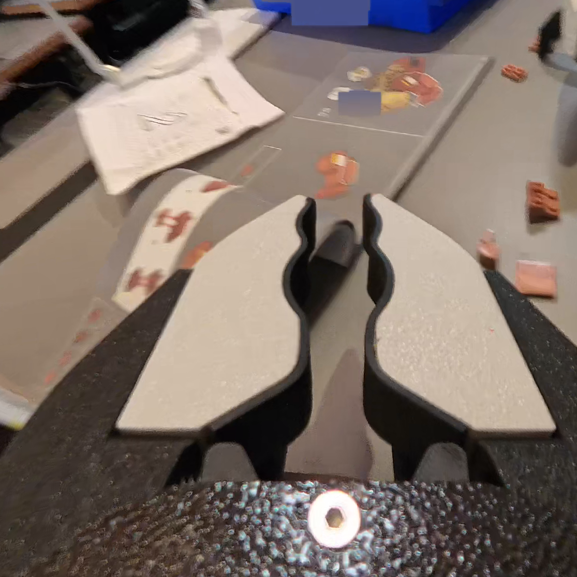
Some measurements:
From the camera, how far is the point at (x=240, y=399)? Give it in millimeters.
about 71 millimeters
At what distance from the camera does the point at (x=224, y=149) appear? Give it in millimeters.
about 327 millimeters
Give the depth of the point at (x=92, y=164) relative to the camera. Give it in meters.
about 0.397 meters
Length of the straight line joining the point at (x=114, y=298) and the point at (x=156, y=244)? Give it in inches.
about 1.6 inches
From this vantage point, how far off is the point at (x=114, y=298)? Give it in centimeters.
about 25.0 centimeters
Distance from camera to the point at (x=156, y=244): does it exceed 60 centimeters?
no
